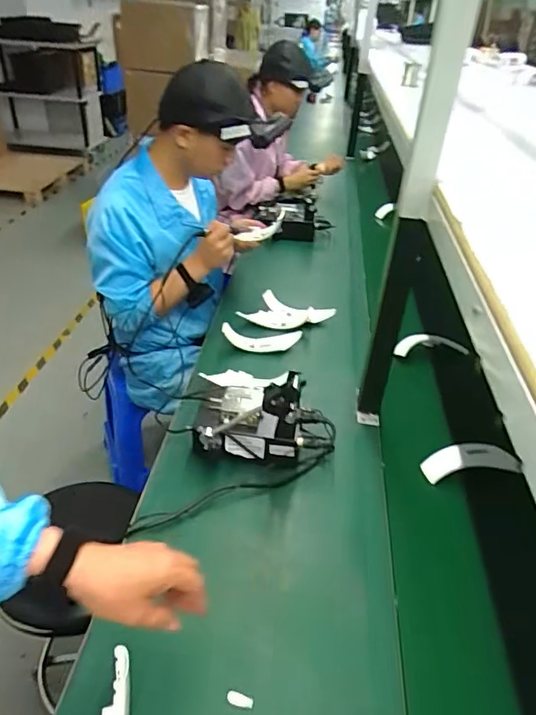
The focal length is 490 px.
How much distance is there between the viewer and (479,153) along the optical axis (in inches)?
45.38

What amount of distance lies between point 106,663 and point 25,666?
0.898 meters

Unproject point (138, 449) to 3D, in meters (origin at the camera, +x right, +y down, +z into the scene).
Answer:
(-0.404, 0.284, 1.535)

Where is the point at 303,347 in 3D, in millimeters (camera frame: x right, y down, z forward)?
(83, -25, 1147)

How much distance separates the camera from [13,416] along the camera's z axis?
208.5 cm

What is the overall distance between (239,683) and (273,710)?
0.155ft

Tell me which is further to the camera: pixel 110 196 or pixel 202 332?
pixel 202 332

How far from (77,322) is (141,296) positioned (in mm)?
1587

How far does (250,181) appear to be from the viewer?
1931 mm

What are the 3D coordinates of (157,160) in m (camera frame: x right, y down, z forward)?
(-0.268, -0.479, 1.170)

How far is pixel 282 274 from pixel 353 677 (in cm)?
126.7

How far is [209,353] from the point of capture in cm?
113.2

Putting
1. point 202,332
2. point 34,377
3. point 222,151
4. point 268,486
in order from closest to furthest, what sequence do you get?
1. point 268,486
2. point 222,151
3. point 202,332
4. point 34,377

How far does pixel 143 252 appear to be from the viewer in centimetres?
111.2

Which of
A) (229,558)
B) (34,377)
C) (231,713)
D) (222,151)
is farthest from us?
(34,377)

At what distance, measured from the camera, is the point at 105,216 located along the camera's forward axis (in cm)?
107.5

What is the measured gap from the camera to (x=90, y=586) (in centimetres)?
41.9

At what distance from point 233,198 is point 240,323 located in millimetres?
996

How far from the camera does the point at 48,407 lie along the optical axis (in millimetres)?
2120

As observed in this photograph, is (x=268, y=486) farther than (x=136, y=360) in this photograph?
No

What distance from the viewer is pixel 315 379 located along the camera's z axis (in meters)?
1.033

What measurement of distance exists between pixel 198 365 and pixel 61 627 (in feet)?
1.858

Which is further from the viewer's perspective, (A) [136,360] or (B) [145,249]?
(A) [136,360]
